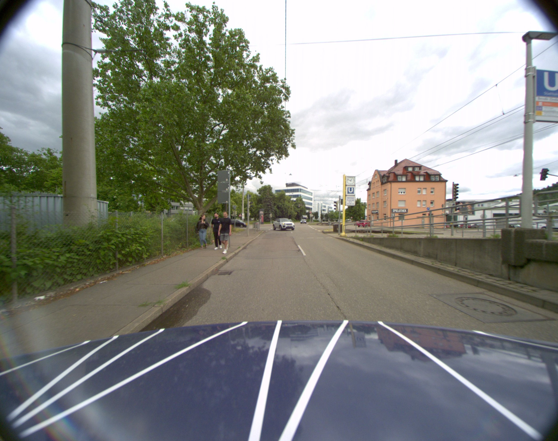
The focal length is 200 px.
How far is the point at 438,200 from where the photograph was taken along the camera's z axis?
163ft

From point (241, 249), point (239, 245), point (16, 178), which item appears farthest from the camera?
point (16, 178)

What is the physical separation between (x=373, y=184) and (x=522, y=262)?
207 feet

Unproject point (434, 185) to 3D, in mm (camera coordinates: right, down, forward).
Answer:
(39129, -9348, 49660)

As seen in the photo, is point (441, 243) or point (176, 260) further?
point (176, 260)

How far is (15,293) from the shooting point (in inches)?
130

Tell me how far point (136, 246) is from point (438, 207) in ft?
206

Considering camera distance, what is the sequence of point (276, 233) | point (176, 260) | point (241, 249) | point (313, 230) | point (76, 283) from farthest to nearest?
point (313, 230)
point (276, 233)
point (241, 249)
point (176, 260)
point (76, 283)

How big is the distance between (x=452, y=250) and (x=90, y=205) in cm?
970

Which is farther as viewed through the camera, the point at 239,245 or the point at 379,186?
the point at 379,186

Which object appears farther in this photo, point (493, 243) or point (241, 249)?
point (241, 249)

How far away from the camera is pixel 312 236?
53.1ft

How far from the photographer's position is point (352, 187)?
15.1 meters

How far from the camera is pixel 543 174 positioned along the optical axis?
17.1 metres

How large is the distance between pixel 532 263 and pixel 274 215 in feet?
218

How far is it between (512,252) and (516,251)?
0.26 ft

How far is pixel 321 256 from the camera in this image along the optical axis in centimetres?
804

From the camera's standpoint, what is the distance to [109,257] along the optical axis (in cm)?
523

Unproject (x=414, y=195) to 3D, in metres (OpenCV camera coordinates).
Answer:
(34.26, -6.90, 50.11)

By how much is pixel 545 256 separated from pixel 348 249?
655 centimetres

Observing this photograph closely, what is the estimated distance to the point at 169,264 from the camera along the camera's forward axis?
22.1 ft

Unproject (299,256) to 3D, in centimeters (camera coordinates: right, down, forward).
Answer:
(81, 142, 819)

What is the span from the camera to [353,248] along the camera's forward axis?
976 centimetres
